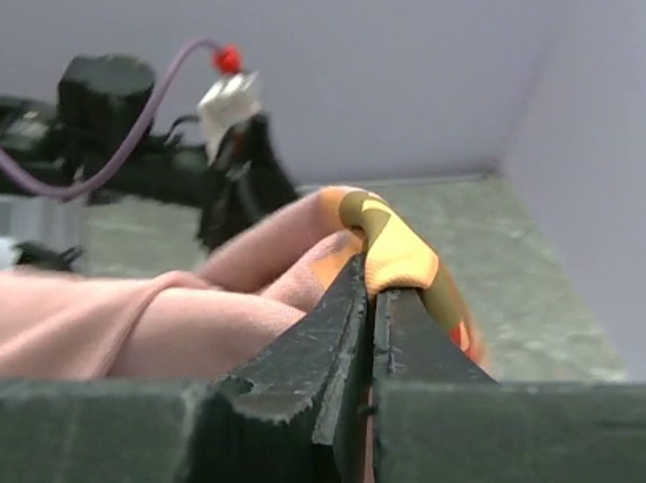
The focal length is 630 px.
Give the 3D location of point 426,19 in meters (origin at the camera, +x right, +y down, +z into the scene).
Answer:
(0.153, -0.330, 0.900)

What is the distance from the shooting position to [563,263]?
972 mm

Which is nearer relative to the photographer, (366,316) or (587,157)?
(366,316)

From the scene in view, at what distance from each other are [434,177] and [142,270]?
20.13 inches

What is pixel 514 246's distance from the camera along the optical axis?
3.255 feet

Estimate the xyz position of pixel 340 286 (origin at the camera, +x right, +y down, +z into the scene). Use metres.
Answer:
(0.004, 0.008, 0.121)

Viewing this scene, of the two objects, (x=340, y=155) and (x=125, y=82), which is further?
(x=340, y=155)

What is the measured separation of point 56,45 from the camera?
812 millimetres

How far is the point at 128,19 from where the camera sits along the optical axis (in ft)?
2.645

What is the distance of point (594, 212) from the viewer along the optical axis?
886 mm

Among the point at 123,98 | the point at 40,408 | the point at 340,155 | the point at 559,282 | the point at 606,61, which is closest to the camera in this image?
the point at 40,408

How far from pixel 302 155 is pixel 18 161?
56.1cm

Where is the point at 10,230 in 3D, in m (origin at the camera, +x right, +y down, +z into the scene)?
(-0.420, -0.017, 0.902)

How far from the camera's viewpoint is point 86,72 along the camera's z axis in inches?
19.56

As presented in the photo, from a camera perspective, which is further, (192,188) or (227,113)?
(192,188)

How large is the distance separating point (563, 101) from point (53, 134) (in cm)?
72.3

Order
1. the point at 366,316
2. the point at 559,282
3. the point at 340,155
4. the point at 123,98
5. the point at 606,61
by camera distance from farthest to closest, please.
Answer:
the point at 340,155 → the point at 559,282 → the point at 606,61 → the point at 123,98 → the point at 366,316

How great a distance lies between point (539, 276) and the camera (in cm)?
95.3

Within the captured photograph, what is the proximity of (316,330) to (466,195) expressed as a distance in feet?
3.288

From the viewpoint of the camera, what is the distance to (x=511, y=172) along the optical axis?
1.095m

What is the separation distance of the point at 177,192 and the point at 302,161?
0.523 meters

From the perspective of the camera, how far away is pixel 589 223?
898 millimetres

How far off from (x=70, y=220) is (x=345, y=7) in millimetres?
488
